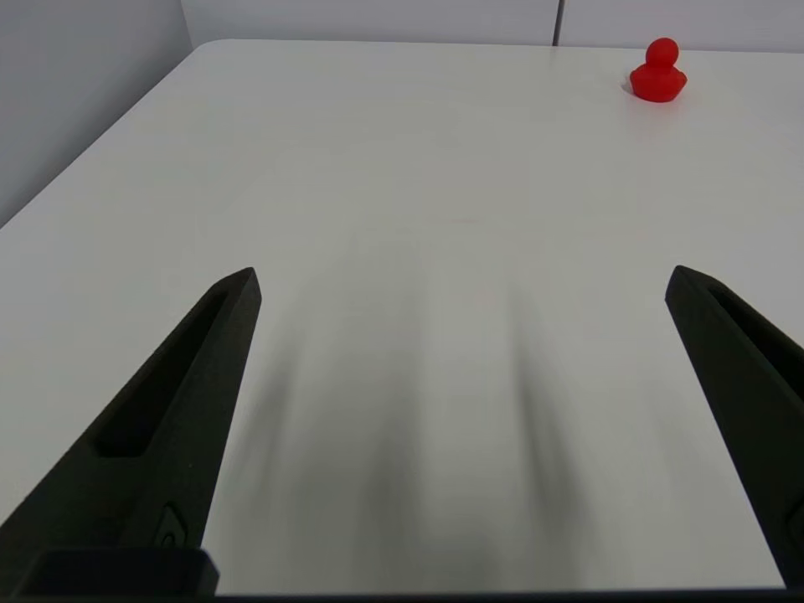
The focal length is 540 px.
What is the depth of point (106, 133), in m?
0.407
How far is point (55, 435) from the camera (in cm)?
20.9
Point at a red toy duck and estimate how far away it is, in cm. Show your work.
Pixel: (658, 80)
Edge pixels: (646, 62), (683, 86)
Size in pixels = √((683 − 646)² + (86 − 62)²) = 44 px
Real size ≈ 3.8 cm
Distance from the camera = focal length × real size / size in pixels = 540 × 3.8 / 44 = 46.6 cm
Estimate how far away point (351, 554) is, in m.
0.177
